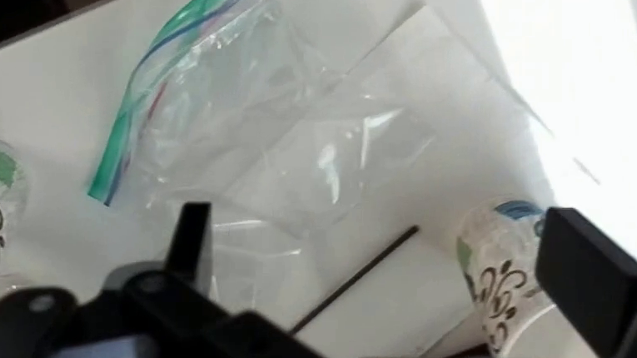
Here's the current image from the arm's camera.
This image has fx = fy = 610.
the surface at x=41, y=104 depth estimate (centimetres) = 33.8
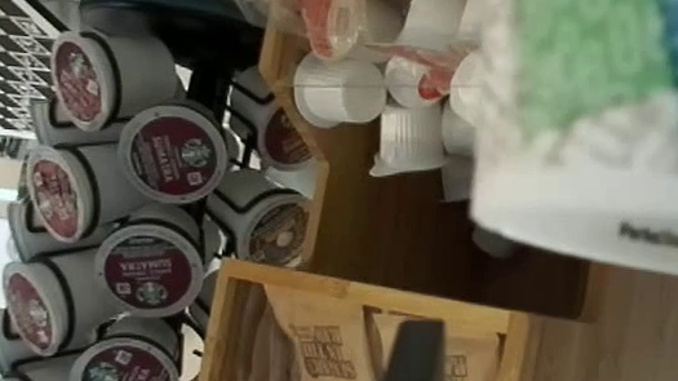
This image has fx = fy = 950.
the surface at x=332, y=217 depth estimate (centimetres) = 45.4
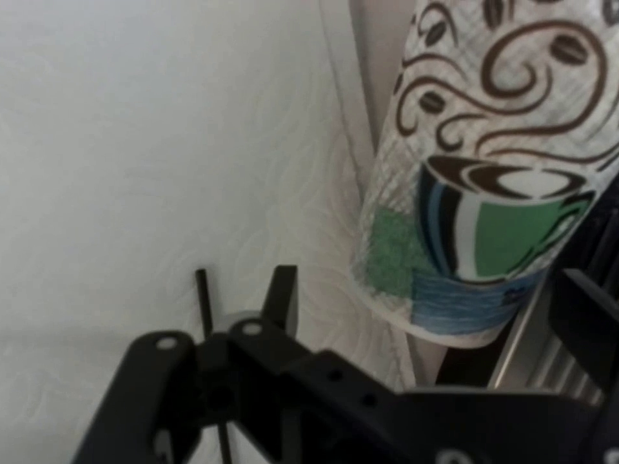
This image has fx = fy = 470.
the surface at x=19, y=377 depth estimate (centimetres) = 18.8
